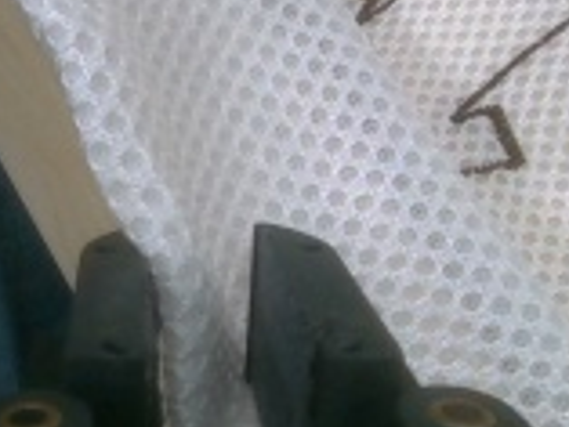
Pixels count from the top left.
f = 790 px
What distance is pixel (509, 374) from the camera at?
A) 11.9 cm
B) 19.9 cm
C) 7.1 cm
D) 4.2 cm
A) 11.9 cm
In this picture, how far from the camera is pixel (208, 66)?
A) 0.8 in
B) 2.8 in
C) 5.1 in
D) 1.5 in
C) 5.1 in
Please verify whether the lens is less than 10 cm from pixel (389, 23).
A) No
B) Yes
A) No
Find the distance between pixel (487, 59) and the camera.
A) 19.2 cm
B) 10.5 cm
A) 19.2 cm
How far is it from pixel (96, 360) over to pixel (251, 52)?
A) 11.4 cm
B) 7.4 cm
B) 7.4 cm
